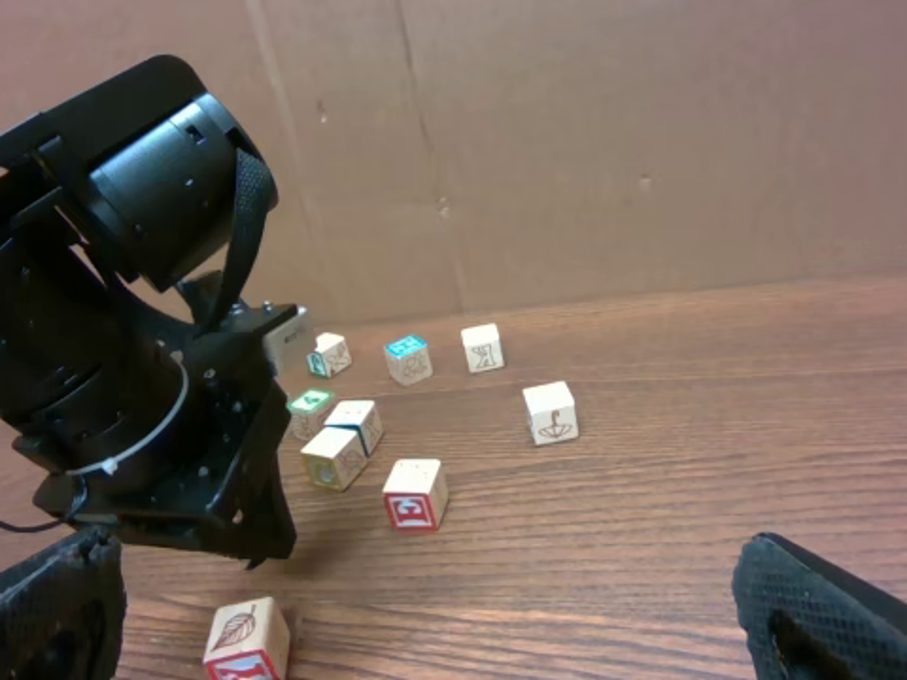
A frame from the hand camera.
<question>For the cube at (250, 633), what's the left/right correction for the gripper? I need it in mm.</question>
<answer>left: 92</answer>
<question>How big a vertical shift, in the gripper's frame, aims the gripper at the cube at (250, 633)? I need it in mm.</question>
<answer>down: 175</answer>
<question>Distance the end effector must still advance to draw even with the cube at (250, 633)? I need it in mm.</question>
<answer>131</answer>
